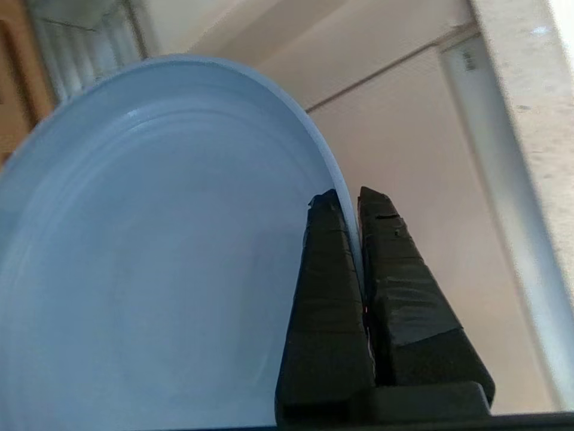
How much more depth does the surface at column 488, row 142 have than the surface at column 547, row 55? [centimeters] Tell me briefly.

4.8 centimeters behind.

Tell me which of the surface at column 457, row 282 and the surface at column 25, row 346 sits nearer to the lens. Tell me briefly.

It looks like the surface at column 25, row 346 is nearer.

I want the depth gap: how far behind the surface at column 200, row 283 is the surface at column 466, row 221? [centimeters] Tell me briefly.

The gap is 10.2 centimeters.

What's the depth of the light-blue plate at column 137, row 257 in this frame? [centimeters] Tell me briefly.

The camera is 20.7 centimeters from the light-blue plate at column 137, row 257.

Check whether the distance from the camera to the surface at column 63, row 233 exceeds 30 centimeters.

No.

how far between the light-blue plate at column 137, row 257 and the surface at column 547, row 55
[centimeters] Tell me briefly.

I'd say 26.3 centimeters.

